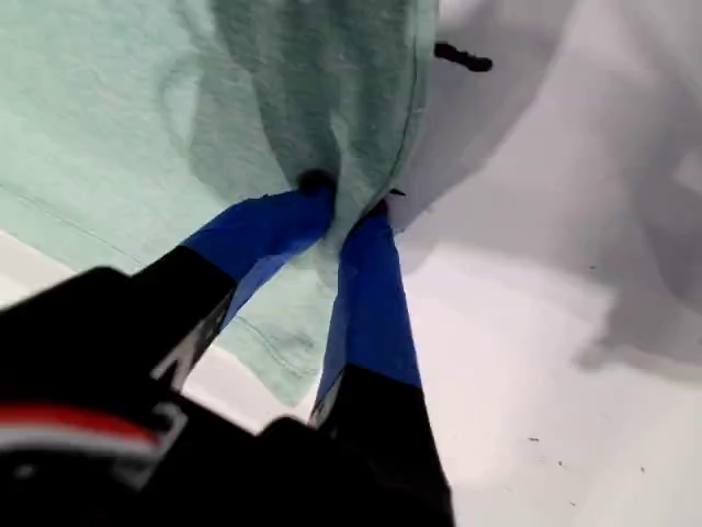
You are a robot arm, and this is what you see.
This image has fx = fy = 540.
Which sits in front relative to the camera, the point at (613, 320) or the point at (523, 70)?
point at (523, 70)
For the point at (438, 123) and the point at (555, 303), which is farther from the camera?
point at (555, 303)
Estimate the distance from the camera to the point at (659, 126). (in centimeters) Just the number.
11.3
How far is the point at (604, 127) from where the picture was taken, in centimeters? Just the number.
11.7
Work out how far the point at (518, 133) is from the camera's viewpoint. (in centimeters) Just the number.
12.5
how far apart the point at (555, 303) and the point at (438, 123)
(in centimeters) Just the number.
6.2
